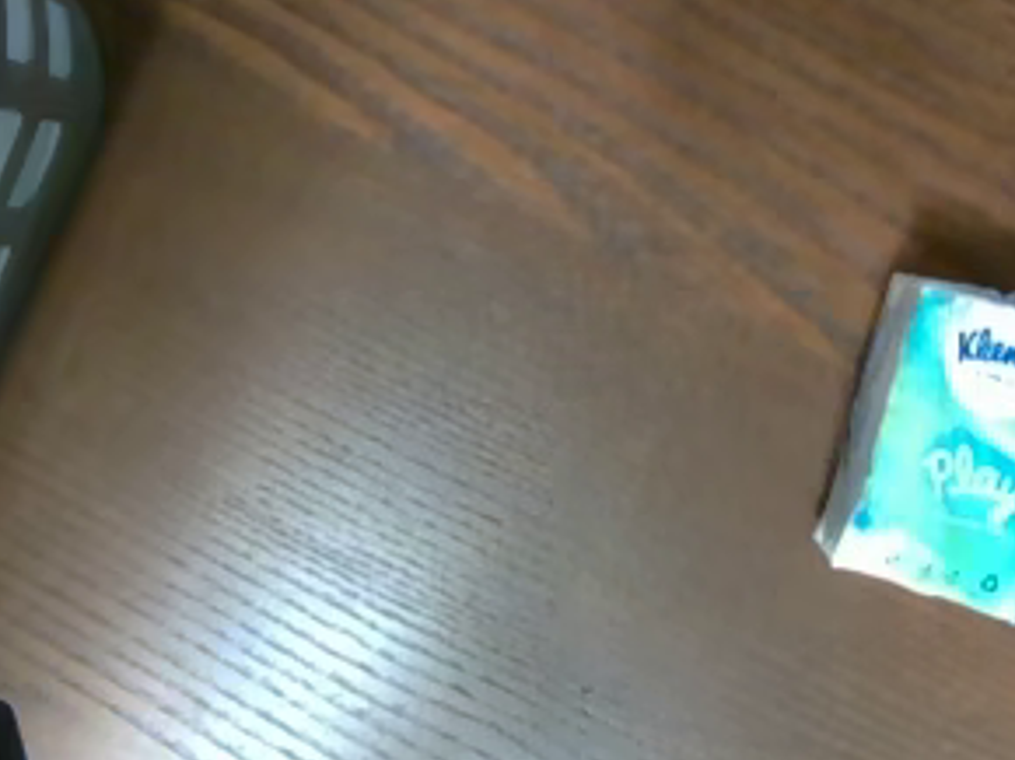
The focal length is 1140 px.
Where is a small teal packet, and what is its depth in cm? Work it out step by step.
Position in the image: (985, 365)
Edges: (913, 587), (1008, 294)
Apparent span = √((1008 - 913)² + (587 - 294)²) = 308 px
True span ≈ 7.5 cm
Distance from the camera = focal length × true span / apparent span = 1140 × 7.5 / 308 = 27.8 cm
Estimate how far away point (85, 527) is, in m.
0.32
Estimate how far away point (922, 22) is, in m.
0.30
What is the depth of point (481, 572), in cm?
31.5
